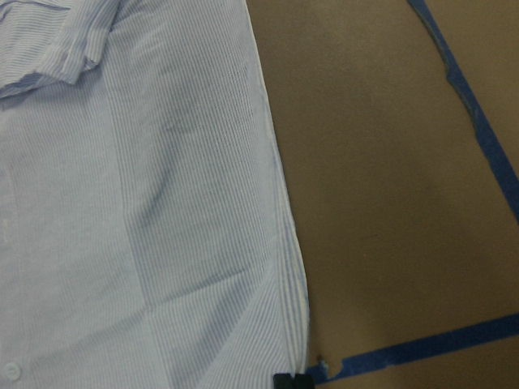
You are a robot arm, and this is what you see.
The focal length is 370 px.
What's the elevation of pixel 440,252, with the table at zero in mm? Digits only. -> 0
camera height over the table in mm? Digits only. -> 230
